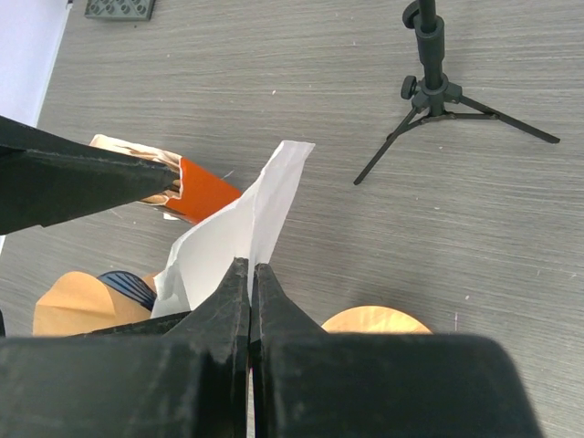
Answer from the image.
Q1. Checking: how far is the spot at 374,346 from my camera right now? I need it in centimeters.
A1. About 3.5 centimeters.

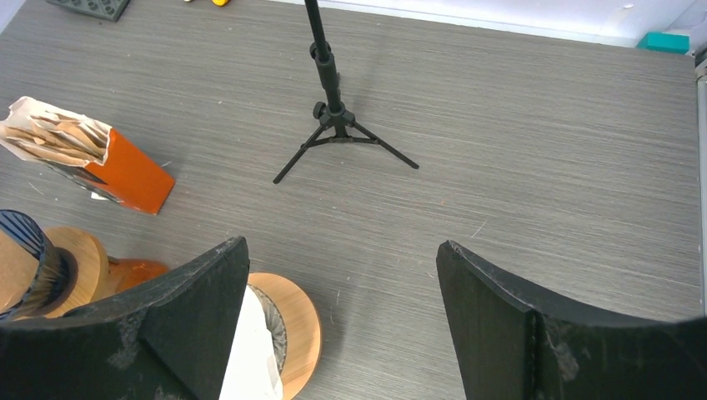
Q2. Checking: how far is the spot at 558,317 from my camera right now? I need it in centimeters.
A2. About 6.8 centimeters.

